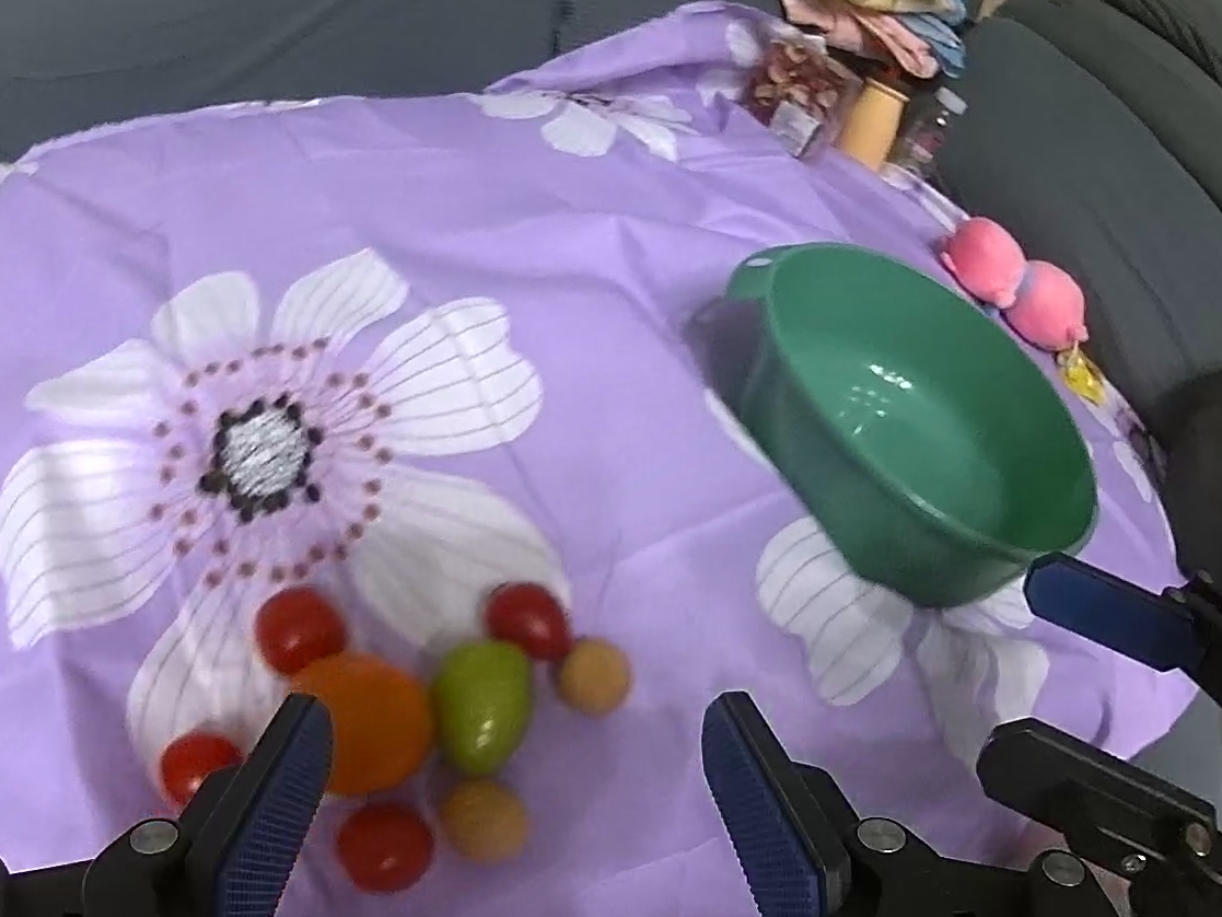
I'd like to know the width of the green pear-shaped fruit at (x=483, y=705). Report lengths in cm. 3
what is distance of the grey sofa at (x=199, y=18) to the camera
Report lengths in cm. 38
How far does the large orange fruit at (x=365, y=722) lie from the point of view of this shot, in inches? 7
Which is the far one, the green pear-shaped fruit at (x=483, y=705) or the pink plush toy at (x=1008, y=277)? pink plush toy
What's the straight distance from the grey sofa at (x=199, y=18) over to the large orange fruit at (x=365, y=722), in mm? 557
